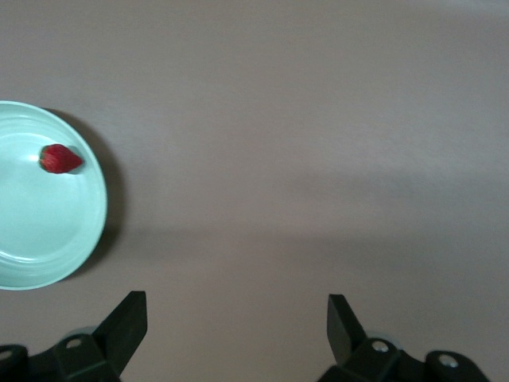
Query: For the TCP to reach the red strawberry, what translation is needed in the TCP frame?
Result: Left by 7.6 inches, then up by 3.3 inches, then forward by 6.1 inches.
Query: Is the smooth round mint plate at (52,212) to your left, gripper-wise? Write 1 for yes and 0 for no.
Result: 1
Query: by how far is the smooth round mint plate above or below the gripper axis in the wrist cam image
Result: Up by 1.0 inches.
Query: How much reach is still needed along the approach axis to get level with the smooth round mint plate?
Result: 7.0 inches.
